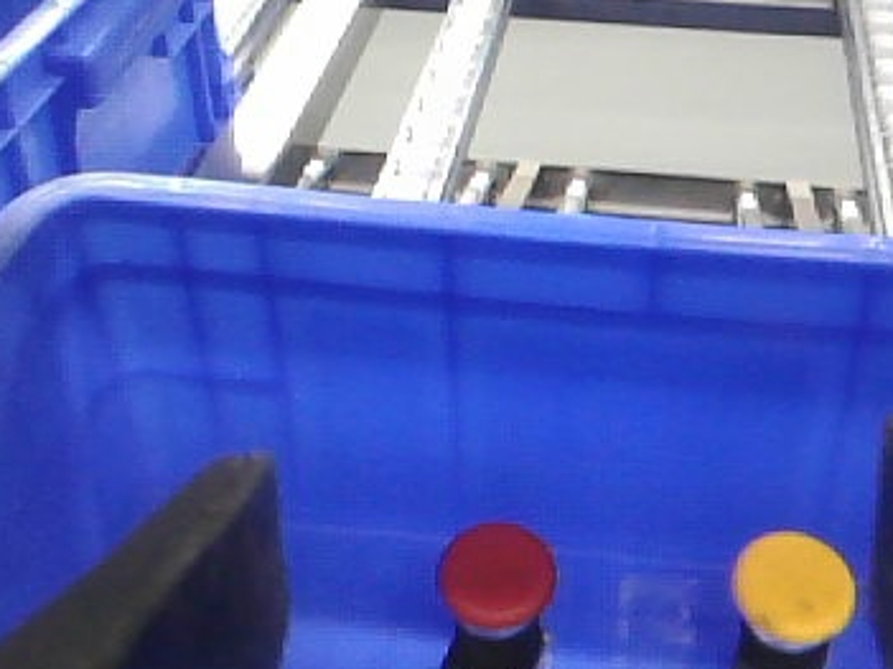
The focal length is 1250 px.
(1) Must the jaws be moved left so they line up with the orange-yellow button at <795, 581>?
Solution: No
(2) Moving forward 40 cm along where it's aimed, does the hand stay short of the red button at <494, 576>?
Solution: No
(3) How far is the orange-yellow button at <795, 581> in front of your fingers, counting only the direction they point? (Unit: centimeters) Reply in plain English.
Solution: The orange-yellow button at <795, 581>: 23.5 cm.
